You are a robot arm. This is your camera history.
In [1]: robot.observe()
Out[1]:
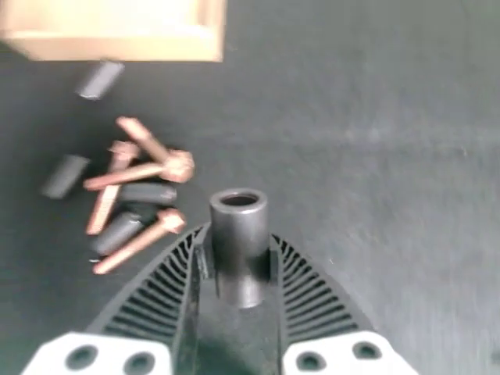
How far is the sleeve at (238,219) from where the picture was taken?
11.6 cm.
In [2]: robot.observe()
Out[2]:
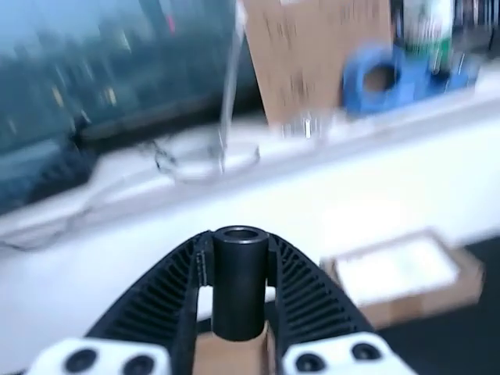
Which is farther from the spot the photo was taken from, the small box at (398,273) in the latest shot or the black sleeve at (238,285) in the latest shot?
Farther: the small box
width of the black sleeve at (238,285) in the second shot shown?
Probably around 1.9 cm.
